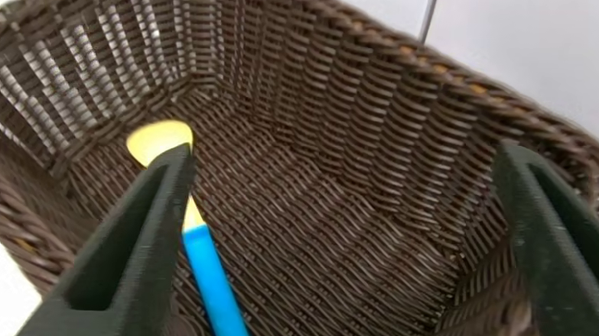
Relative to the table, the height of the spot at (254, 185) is 1.7cm.
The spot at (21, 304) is 0.0cm above the table.
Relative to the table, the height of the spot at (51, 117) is 4.7cm.
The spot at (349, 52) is 9.8cm above the table.
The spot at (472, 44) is 12.3cm above the table.
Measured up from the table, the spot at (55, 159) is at 2.7cm.
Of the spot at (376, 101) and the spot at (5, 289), the spot at (5, 289) is lower.
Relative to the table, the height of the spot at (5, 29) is 10.0cm.
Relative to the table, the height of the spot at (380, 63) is 10.2cm.
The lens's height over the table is 25.2cm.
